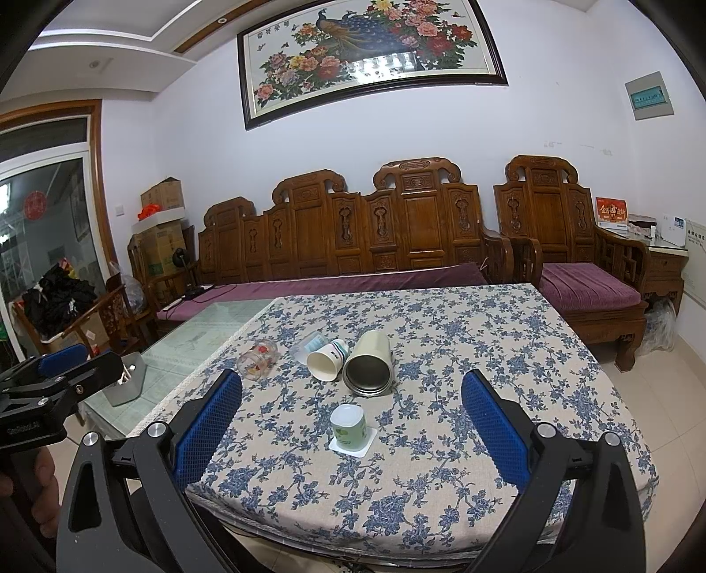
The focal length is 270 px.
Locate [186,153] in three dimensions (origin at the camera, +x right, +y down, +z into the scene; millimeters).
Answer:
(-1467, -1279, 1836)

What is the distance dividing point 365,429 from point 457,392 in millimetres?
189

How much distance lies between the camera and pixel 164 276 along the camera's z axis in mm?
1744

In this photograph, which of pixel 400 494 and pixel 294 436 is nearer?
pixel 400 494

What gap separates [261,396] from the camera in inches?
20.76

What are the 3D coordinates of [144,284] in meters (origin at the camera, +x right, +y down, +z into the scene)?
(-1.595, -0.100, 1.649)

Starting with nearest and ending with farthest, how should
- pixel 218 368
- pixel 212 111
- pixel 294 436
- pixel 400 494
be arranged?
1. pixel 400 494
2. pixel 294 436
3. pixel 218 368
4. pixel 212 111

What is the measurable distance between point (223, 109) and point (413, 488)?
245.4 centimetres

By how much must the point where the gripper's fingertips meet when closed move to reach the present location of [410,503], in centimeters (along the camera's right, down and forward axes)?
(7.4, 22.7, 14.0)

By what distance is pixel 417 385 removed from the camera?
1.612ft

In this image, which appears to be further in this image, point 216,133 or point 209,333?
point 216,133

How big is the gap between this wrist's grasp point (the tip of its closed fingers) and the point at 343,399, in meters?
0.392

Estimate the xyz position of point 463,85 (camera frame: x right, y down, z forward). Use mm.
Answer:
(683, -1301, 1179)

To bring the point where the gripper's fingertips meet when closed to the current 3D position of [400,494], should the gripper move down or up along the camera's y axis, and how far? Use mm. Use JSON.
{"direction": "down", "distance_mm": 223}

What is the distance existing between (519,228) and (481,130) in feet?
2.085

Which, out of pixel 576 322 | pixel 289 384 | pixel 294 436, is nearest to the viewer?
pixel 294 436

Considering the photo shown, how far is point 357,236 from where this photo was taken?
163.7 cm

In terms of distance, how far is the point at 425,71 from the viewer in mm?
1197

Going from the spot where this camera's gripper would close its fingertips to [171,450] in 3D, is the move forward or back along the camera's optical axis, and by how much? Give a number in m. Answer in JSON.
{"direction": "back", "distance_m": 0.069}

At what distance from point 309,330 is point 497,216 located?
1299 millimetres

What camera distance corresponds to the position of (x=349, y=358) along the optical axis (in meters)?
0.473

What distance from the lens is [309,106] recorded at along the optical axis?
1467 mm

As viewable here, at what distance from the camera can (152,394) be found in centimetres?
55.3

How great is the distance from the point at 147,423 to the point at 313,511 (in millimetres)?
447

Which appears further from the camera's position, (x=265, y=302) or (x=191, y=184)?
(x=191, y=184)

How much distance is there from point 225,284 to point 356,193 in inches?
48.16

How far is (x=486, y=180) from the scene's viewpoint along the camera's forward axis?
1.370m
